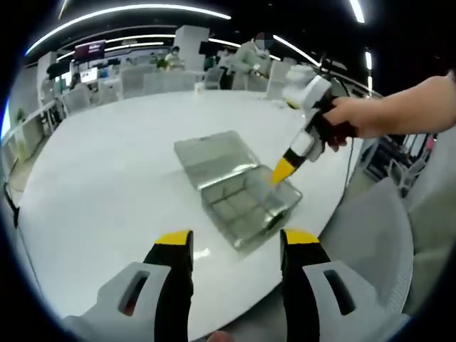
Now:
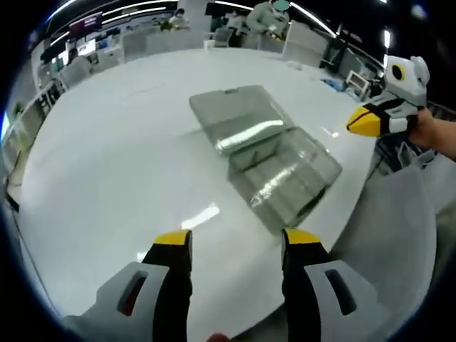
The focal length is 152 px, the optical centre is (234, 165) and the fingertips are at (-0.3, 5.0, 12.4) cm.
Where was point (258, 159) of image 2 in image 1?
[228, 192]
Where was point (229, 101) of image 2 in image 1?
[205, 146]
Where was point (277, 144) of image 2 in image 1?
[245, 180]
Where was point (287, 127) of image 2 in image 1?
[254, 165]
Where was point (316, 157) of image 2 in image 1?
[280, 189]
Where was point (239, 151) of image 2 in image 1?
[210, 186]
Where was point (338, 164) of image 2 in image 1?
[298, 193]
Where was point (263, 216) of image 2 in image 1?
[230, 238]
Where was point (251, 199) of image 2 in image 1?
[220, 226]
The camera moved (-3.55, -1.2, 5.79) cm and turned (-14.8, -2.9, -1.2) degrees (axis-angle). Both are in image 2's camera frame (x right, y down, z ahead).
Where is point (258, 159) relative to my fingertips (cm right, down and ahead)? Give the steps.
Same point in image 1: (228, 192)
Lens distortion: small
Corrected for the turn = (228, 192) rotated by (14.8, 2.9, 1.2) degrees = (236, 152)
Disparity in x = 236 − 258 = -22 px
Pixels from centre = 236 − 234 = 2 px
Depth = (focal length × move right − pixels from centre × move ahead) / disparity = (152 × (-3.55) − 2 × 5.79) / (-22) = (-539.6 − 11.58) / (-22) = -551.18 / (-22) = 25.1 cm
Right of the camera = (x − centre x) × depth / focal length = (258 − 234) × 25.1 / 152 = 4.0 cm
Down from the camera = (y − centre y) × depth / focal length = (159 − 165) × 25.1 / 152 = -1.0 cm
Offset = (right, down, depth) − fingertips = (4.0, -1.0, 25.1) − (-0.3, 5.0, 12.4) = (4.3, -6.0, 12.7) cm
Is that point where the fingertips would close? no
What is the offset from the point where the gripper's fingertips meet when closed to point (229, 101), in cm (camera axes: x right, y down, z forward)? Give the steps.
Same point in image 1: (205, 146)
Lens distortion: small
Corrected for the turn = (205, 146) rotated by (14.8, 2.9, 1.2) degrees = (212, 104)
Disparity in x = 212 − 229 = -17 px
Pixels from centre = 212 − 234 = -22 px
Depth = (focal length × move right − pixels from centre × move ahead) / disparity = (152 × (-3.55) − (-22) × 5.79) / (-17) = (-539.6 − (-127.38)) / (-17) = -412.22 / (-17) = 24.2 cm
Right of the camera ≈ -0.8 cm
Down from the camera ≈ -10.9 cm
Offset = (right, down, depth) − fingertips = (-0.8, -10.9, 24.2) − (-0.3, 5.0, 12.4) = (-0.5, -15.9, 11.8) cm
Is that point where the fingertips would close? no
